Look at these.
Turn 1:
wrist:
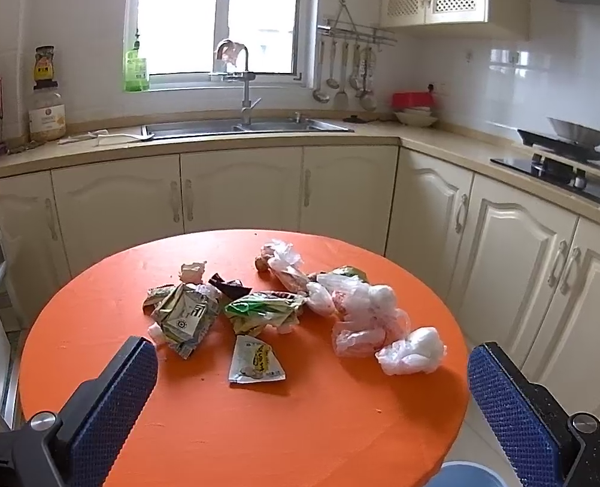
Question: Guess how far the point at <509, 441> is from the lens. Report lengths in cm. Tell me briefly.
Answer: 7.9 centimetres from the camera.

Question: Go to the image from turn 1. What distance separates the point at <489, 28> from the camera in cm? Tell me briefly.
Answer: 122.8 centimetres from the camera.

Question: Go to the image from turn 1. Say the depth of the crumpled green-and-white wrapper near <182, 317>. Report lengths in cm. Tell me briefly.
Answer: 40.0 centimetres.

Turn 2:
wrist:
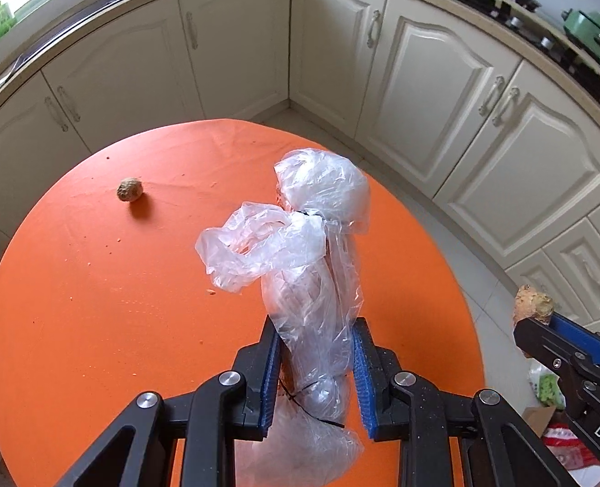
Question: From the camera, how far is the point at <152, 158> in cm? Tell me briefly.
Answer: Depth: 27.2 centimetres.

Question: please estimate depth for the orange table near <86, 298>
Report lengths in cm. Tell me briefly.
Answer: 19.2 centimetres or so.

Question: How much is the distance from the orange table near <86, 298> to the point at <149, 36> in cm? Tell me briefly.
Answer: approx 80.0 centimetres

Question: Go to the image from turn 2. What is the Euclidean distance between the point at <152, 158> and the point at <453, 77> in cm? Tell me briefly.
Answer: 76.2 centimetres

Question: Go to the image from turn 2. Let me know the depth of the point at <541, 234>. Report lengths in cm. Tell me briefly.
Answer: 65.4 centimetres or so.

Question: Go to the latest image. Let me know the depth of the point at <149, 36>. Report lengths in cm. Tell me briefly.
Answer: The depth is 57.0 centimetres.

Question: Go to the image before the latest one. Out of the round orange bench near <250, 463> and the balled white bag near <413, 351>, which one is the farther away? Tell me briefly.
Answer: It would be the balled white bag.

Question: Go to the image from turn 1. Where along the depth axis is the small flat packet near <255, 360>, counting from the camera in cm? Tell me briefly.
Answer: About 38.3 centimetres.

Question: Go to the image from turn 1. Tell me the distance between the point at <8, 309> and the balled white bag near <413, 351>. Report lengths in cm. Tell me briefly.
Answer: Looks like 105.4 centimetres.

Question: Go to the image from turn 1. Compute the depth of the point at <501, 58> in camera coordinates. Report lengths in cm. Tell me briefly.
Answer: Approximately 138.4 centimetres.

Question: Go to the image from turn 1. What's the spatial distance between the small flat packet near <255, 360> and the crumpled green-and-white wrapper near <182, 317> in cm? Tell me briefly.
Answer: It's about 9.6 centimetres.

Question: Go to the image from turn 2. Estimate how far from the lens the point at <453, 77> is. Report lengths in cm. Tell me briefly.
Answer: 59.6 centimetres.

